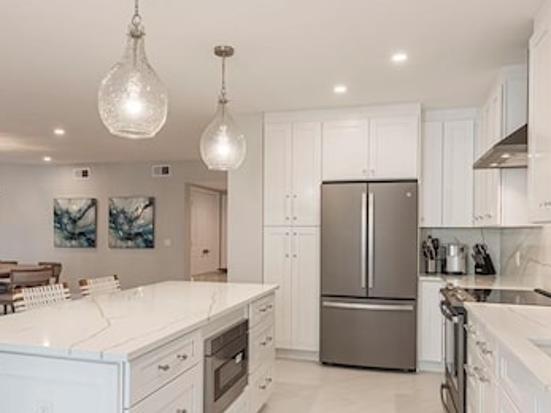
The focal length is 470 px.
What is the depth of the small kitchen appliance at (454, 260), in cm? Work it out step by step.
Opposite edges: (456, 243), (456, 275)
Actual size ≈ 31.7 cm
Size in pixels = 275 − 243 = 32 px
Distance from the camera = focal length × actual size / size in pixels = 470 × 31.7 / 32 = 465.6 cm
